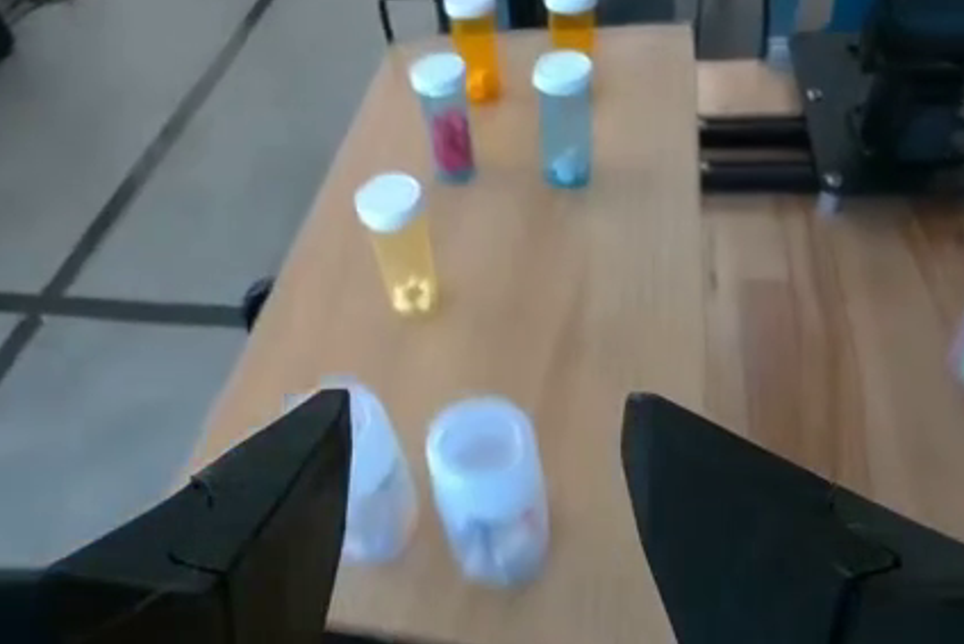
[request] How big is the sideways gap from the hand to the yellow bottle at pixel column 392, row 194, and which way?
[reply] 27 millimeters to the left.
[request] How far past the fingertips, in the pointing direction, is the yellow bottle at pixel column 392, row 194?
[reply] 186 millimeters.
